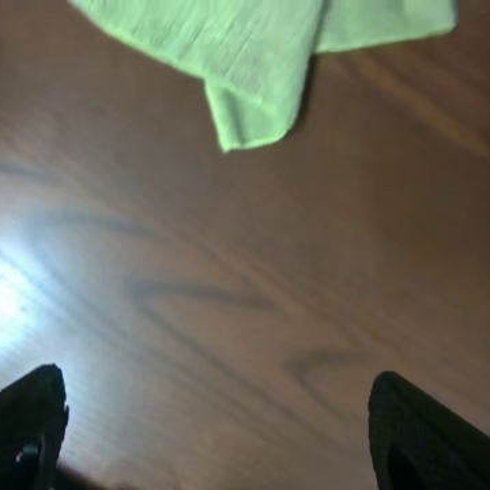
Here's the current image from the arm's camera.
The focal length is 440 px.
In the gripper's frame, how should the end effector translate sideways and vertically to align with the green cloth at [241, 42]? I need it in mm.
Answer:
18 mm to the right / 71 mm up
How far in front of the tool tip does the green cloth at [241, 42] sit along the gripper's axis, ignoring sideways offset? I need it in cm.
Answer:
29.1 cm
